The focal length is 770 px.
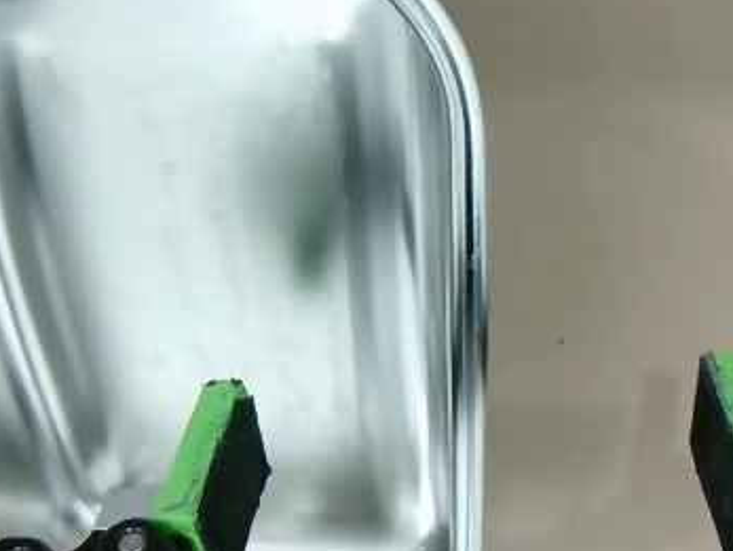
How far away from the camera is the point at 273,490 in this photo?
20.5 cm

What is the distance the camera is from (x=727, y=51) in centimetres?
13.2

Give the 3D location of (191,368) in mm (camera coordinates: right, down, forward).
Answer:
(-43, 23, 186)

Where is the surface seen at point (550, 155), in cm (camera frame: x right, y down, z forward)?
(3.6, -2.4, 14.7)

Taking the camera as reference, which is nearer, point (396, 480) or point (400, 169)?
point (400, 169)

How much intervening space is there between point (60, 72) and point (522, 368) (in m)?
0.122

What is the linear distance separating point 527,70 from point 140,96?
79 millimetres

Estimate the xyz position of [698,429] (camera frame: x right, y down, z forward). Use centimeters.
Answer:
(6.0, 2.9, 13.0)

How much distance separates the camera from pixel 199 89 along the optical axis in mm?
150

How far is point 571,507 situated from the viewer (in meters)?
0.197

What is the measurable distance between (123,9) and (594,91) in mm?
95

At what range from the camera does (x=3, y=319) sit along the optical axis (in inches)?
7.16

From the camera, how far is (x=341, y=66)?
5.67 inches

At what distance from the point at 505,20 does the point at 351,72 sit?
0.102ft

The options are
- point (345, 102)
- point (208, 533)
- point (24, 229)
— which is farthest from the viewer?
point (24, 229)

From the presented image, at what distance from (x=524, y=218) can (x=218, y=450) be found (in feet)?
0.254

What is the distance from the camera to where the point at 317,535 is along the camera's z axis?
0.697 ft

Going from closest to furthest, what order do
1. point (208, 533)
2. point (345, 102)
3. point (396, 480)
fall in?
point (208, 533)
point (345, 102)
point (396, 480)

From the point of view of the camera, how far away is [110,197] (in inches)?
6.51

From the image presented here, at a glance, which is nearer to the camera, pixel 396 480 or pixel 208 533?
pixel 208 533

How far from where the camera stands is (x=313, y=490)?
20.3 cm

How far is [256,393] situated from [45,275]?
2.34 inches
